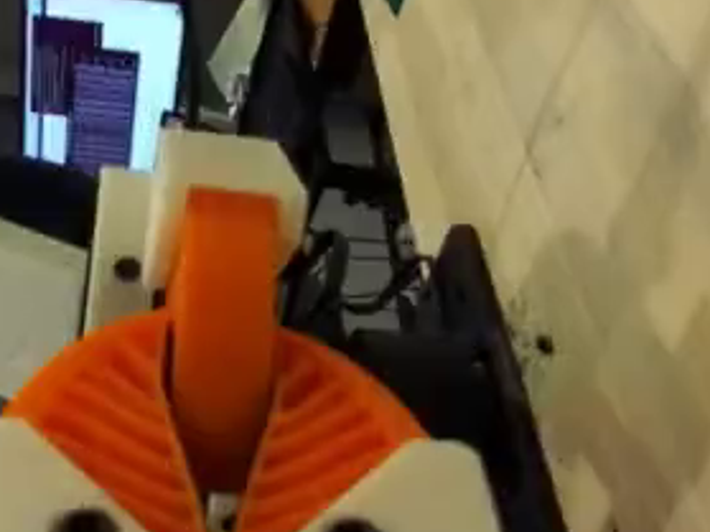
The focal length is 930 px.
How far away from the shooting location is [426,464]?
0.428 feet

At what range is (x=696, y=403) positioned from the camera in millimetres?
313

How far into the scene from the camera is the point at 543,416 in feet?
1.34

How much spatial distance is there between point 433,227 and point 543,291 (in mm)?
155

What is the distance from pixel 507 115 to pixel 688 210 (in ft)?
0.55

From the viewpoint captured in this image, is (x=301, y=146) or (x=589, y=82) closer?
(x=589, y=82)

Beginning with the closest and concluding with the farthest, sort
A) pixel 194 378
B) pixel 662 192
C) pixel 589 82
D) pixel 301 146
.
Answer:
pixel 194 378, pixel 662 192, pixel 589 82, pixel 301 146

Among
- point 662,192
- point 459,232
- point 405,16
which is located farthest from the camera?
point 405,16

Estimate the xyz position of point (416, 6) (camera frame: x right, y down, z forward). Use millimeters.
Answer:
(39, -178, 658)

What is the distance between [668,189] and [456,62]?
0.802 feet

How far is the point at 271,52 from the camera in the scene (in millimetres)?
1047

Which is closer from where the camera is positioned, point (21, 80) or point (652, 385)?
point (652, 385)

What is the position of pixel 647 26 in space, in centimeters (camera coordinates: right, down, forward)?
(10.6, -8.9, 37.0)

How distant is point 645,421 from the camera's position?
1.105 feet

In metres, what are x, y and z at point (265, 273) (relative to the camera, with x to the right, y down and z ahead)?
(-0.014, 0.001, 0.147)

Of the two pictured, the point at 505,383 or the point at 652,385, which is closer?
the point at 652,385

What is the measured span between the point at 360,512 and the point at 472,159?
41.8 cm

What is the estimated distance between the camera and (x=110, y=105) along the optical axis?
192.3cm

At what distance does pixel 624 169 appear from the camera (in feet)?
1.22

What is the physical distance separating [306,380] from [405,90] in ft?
1.76

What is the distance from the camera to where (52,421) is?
12.8cm

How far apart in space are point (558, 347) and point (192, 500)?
0.995 feet

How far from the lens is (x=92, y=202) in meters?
0.34
